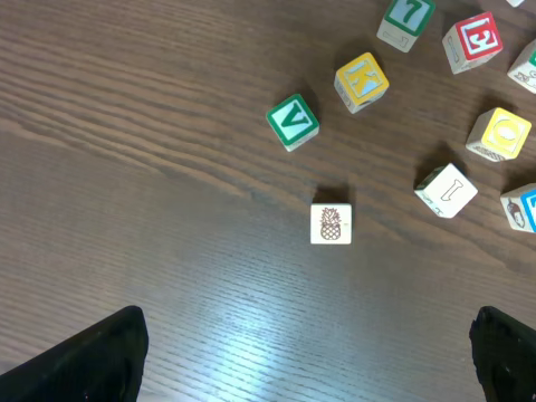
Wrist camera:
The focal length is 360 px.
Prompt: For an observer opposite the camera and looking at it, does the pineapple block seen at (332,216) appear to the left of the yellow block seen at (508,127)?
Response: no

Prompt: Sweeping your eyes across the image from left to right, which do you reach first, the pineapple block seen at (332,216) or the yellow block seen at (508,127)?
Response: the pineapple block

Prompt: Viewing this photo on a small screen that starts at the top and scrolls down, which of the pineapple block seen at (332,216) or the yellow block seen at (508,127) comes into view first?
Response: the yellow block

